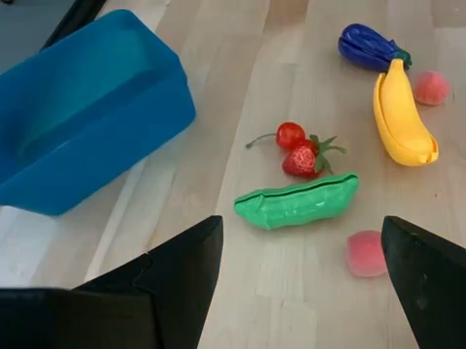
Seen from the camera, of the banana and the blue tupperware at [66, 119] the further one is the blue tupperware.
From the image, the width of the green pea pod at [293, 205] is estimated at 1.2 in.
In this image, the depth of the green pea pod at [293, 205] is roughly 8.9 in.
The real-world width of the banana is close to 1.2 in.
